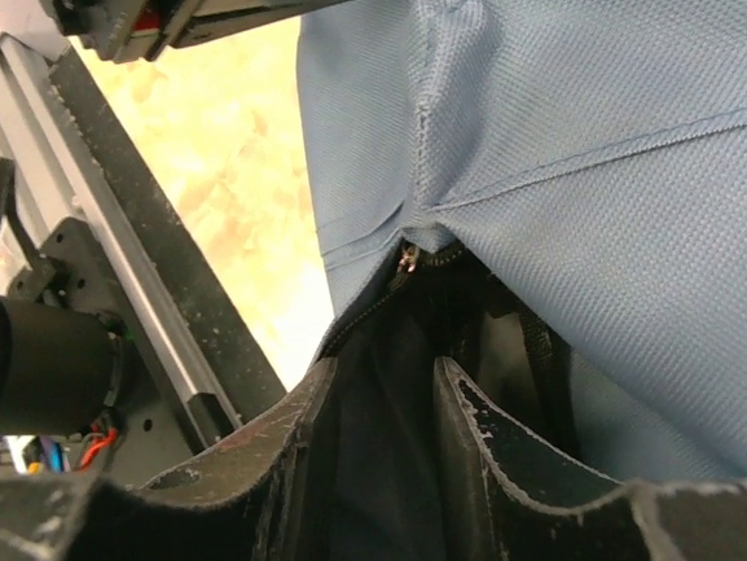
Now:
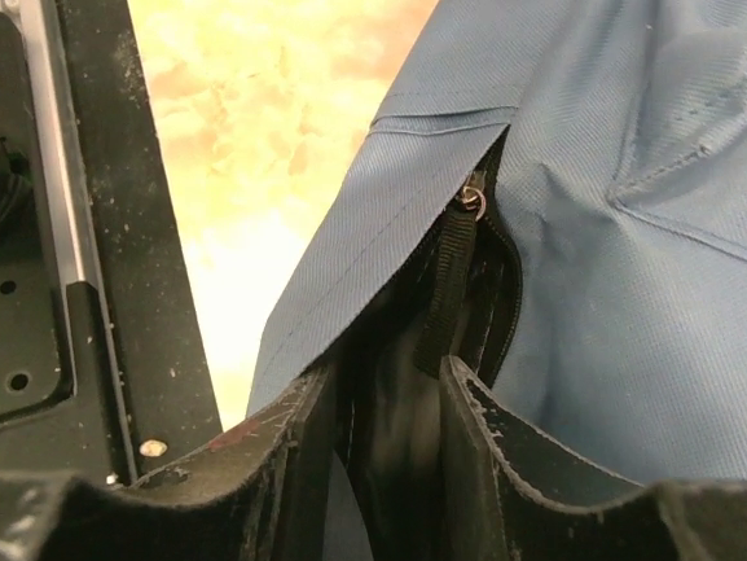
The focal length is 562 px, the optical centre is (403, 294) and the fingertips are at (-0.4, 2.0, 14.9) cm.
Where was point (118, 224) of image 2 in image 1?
[209, 331]
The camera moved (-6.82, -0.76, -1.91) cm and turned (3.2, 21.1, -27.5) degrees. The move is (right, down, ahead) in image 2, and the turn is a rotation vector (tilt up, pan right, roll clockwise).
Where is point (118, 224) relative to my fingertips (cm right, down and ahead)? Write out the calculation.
In image 1: (209, 331)
Lens distortion: small
Without the rotation = (209, 331) rotated by (-3.2, -21.1, 27.5) degrees = (-64, 201)
Parallax in x = -64 - 118 = -182 px
Pixels from centre = -64 - 403 = -467 px
Depth = (focal length * move right - pixels from centre * move ahead) / parallax = (562 * (-6.82) - (-467) * (-1.91)) / (-182) = (-3832.84 - 891.97) / (-182) = -4724.81 / (-182) = 26.0 cm
Right of the camera = (x - centre x) * depth / focal length = (118 - 403) * 26.0 / 562 = -13.2 cm
Down from the camera = (y - centre y) * depth / focal length = (224 - 294) * 26.0 / 562 = -3.2 cm
Offset = (right, down, depth) - fingertips = (-13.2, -3.2, 26.0) - (-0.4, 2.0, 14.9) = (-12.8, -5.2, 11.1) cm
Between the fingers? no
